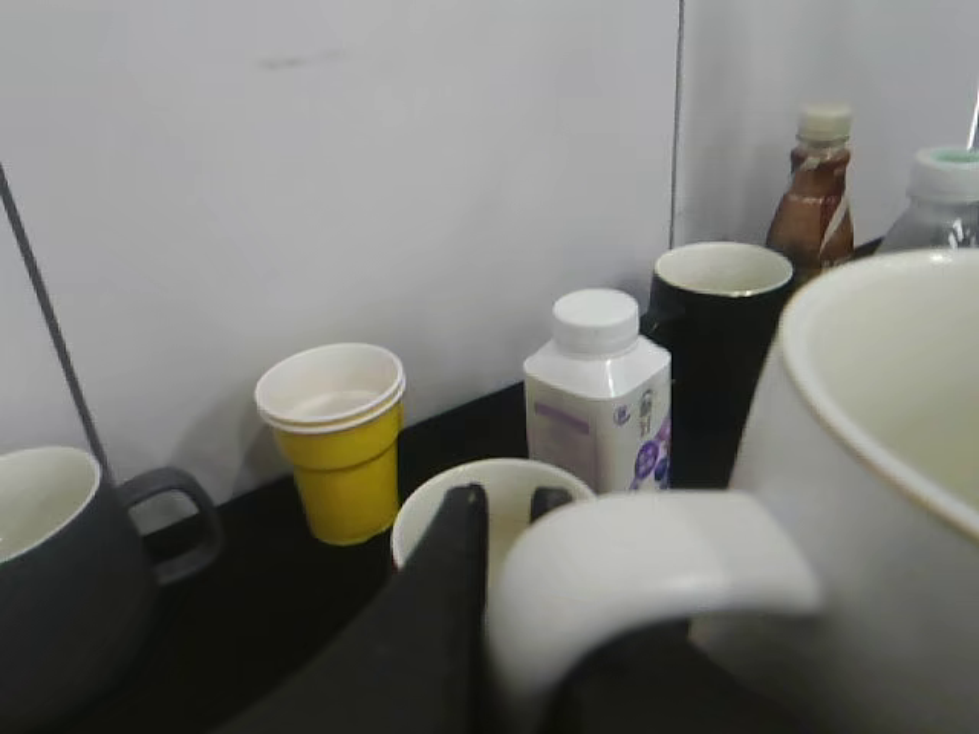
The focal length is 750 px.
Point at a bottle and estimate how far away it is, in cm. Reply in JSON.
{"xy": [597, 383], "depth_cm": 32.0}
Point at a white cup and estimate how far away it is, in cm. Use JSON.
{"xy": [508, 480], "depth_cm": 29.3}
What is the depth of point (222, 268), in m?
0.37
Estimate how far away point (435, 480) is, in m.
0.28
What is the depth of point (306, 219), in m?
0.39
